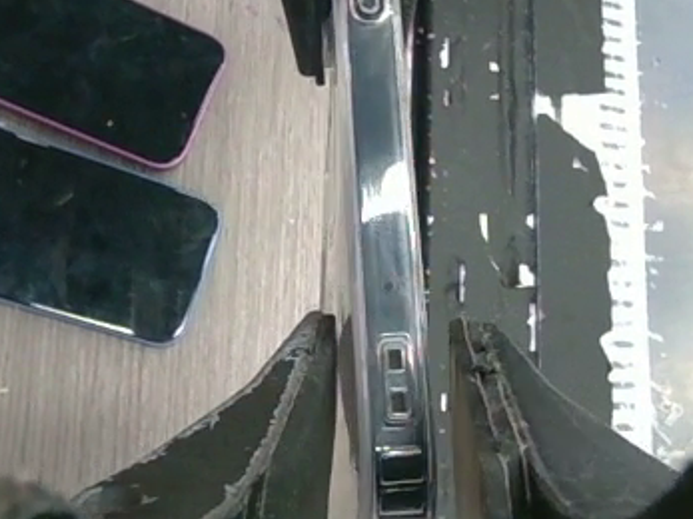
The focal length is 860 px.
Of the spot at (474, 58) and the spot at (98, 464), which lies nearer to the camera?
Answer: the spot at (98, 464)
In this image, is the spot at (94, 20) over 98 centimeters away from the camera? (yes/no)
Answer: no
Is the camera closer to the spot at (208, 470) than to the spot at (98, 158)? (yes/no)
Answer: yes
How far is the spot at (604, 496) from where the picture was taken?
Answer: 7.2 centimeters
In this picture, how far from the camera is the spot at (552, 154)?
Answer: 45.8 centimeters
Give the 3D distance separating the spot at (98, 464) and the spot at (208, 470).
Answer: 31.7 centimeters
